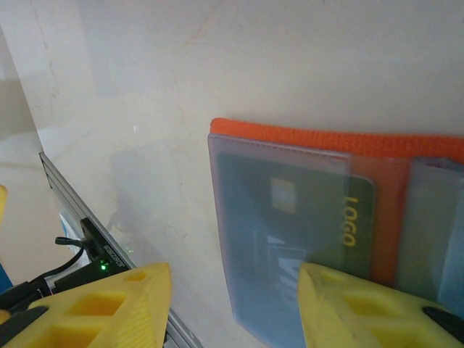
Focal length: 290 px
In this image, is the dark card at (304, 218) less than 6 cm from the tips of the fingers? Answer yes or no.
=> yes
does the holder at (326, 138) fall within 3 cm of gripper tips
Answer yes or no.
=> no
